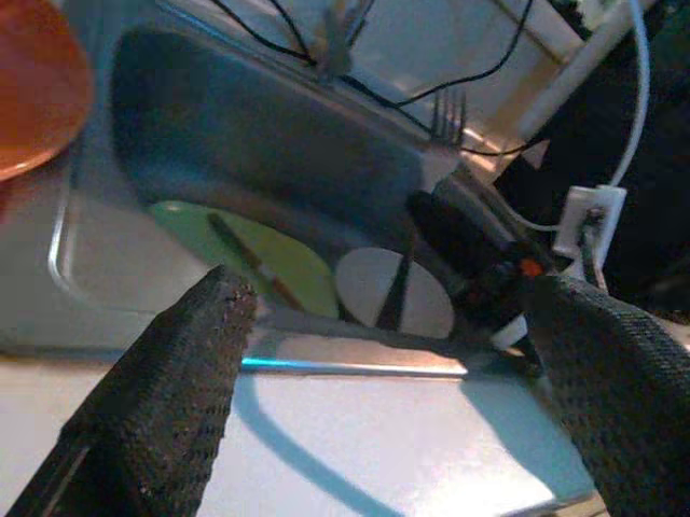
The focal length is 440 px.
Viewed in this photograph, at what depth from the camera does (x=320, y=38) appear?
1.726 ft

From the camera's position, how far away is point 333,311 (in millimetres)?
505

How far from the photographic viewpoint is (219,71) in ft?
1.481

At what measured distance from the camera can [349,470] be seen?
17.4cm

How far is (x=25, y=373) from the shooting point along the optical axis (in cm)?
13.0

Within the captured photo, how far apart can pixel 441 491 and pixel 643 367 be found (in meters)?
0.154

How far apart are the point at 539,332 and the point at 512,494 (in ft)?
0.542

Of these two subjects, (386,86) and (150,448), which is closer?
(150,448)

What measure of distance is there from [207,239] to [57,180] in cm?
28.6

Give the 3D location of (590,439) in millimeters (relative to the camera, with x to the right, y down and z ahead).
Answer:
(41, 31, 74)

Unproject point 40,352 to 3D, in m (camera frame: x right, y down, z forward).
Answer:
(-0.096, 0.029, 0.136)

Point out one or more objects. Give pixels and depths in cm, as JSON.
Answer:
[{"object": "thin utensil", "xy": [253, 264], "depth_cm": 48.6}]

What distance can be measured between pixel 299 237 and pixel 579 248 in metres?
0.391

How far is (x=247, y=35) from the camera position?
50.8 centimetres

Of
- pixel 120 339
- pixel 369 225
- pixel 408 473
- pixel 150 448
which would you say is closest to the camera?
pixel 150 448

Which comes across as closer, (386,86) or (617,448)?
(617,448)

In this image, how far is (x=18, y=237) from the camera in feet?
0.523

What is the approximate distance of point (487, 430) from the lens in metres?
0.241
